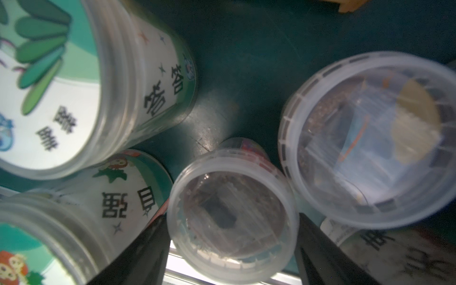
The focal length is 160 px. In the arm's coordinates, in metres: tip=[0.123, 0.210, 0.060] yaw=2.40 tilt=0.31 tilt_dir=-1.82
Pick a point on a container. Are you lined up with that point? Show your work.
Container: pixel (233, 220)
Where the gripper would land: (229, 224)
Offset right in the picture ≈ 0.004 m
Offset up in the picture ≈ 0.010 m
Picture right, in the arm's axes = (cos(yaw), sin(yaw)) = (cos(2.40), sin(2.40)) = (-0.737, 0.675)
Picture up, in the arm's axes = (-sin(yaw), cos(yaw)) = (-0.675, -0.737)
Move = offset right · picture right + offset up · picture up = 0.004 · (-0.737, 0.675) + 0.010 · (-0.675, -0.737) = (-0.010, -0.005) m
Target = tip + move = (0.123, 0.210) + (-0.010, -0.005) = (0.113, 0.205) m
Length of the move = √((-0.010)² + (-0.005)²) = 0.011 m
Lined up (within 0.02 m)? 0.011 < 0.02, so yes
